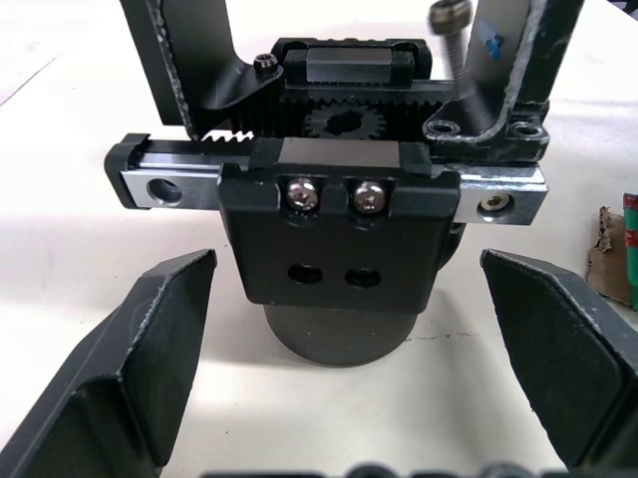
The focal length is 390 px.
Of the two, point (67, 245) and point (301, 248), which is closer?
point (301, 248)

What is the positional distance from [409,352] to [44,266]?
0.123 metres

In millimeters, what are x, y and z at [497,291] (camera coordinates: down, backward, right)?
(13, -91, 42)

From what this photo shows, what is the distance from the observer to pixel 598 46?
0.233m

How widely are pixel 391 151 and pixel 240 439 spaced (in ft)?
0.246

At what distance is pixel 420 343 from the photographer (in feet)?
0.357

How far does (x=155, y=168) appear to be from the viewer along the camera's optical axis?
0.075 metres

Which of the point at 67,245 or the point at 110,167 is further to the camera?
the point at 67,245

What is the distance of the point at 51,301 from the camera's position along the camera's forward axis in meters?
0.121

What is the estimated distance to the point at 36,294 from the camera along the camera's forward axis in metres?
0.124

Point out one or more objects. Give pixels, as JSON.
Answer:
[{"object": "screw", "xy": [454, 51]}]

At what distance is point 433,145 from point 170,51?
0.046m

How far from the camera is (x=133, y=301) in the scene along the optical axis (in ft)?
0.237

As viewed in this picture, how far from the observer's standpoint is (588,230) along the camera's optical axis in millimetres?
135

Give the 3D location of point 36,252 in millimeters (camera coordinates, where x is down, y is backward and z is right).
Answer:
(6, -136, -100)

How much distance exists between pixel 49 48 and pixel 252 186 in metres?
0.282

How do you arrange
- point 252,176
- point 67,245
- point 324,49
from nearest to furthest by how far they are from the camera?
1. point 252,176
2. point 324,49
3. point 67,245

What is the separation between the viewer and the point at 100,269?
0.129 m
